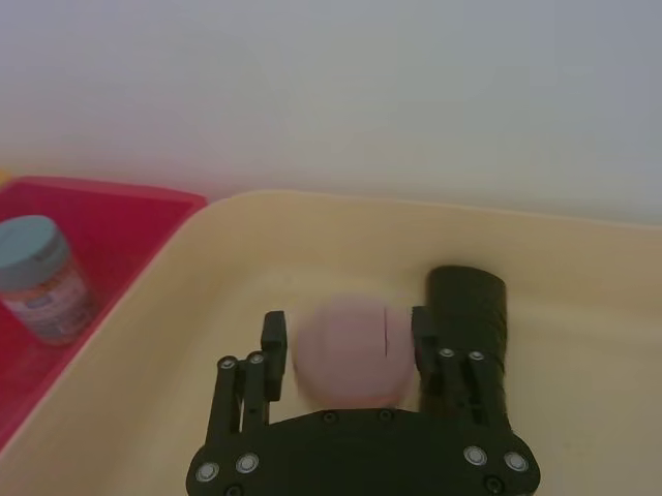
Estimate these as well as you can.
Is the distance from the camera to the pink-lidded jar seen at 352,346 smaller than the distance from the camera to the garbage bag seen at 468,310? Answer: yes
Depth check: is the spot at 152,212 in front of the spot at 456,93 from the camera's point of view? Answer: no
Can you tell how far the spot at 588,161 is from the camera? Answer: about 262mm
